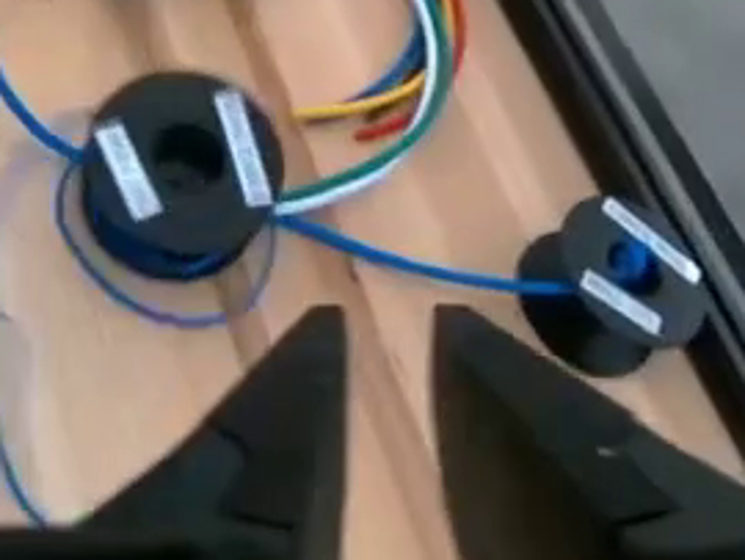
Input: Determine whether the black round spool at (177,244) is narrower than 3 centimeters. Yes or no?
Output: No.
